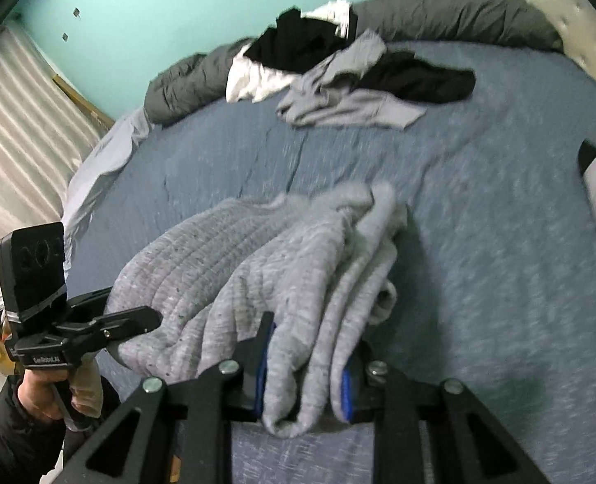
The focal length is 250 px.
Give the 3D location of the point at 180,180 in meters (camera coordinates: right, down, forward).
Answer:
(-0.325, -0.173, 0.633)

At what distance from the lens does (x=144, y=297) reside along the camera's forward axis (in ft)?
0.514

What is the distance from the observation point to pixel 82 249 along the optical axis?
805 mm

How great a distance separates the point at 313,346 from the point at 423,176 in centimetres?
31.9

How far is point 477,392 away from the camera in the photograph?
0.161 metres

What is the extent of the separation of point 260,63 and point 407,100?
1.734 ft

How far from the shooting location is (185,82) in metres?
0.845

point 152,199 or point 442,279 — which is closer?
point 442,279

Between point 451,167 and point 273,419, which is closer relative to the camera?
point 273,419

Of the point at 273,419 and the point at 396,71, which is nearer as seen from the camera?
the point at 273,419

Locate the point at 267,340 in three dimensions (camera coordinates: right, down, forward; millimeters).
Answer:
(-11, 35, 84)

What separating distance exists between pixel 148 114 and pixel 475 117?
4.152 feet

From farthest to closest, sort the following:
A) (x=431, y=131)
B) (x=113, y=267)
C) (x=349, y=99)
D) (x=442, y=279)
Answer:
(x=113, y=267) > (x=349, y=99) > (x=431, y=131) > (x=442, y=279)

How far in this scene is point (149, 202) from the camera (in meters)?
0.660

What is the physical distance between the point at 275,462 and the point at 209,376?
9.33 inches

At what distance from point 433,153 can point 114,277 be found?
2.510 ft

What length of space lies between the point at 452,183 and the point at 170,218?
57.4 centimetres

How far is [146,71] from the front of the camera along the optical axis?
110.2 centimetres

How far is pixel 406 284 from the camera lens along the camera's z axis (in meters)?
0.256

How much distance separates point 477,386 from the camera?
163 millimetres

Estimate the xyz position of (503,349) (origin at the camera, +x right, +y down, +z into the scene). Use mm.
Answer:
(197, 99, 165)

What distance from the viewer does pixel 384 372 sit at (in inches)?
2.72

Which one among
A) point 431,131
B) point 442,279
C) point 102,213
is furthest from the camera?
point 102,213
